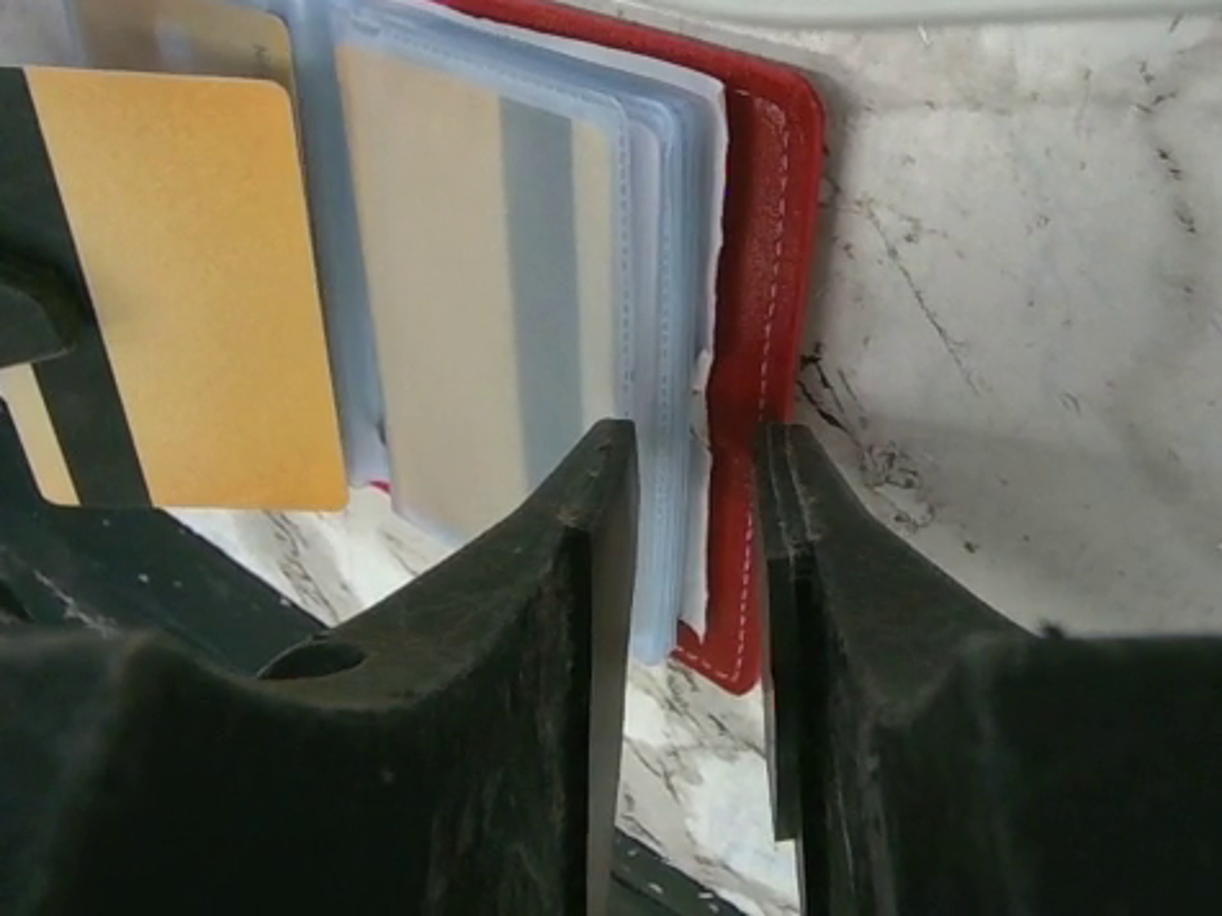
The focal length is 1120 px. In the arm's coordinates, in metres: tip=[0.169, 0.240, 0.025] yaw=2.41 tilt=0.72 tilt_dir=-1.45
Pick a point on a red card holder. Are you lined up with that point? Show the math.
Red card holder: pixel (775, 106)
Going straight down, the gripper lands at: (716, 430)
Error right in the picture ~ 0.007 m
Error up in the picture ~ 0.046 m
Picture right, in the arm's axes = (cos(yaw), sin(yaw)) = (cos(2.41), sin(2.41)) = (-0.744, 0.668)
Picture up, in the arm's axes = (-sin(yaw), cos(yaw)) = (-0.668, -0.744)
Move = error right * picture right + error up * picture up = 0.007 * (-0.744, 0.668) + 0.046 * (-0.668, -0.744) = (-0.036, -0.030) m
Target = tip + move = (0.169, 0.240) + (-0.036, -0.030) = (0.133, 0.210) m
Distance to move = sqrt((-0.036)**2 + (-0.030)**2) = 0.047 m
Lined up (within 0.02 m)? 0.047 >= 0.02, so no
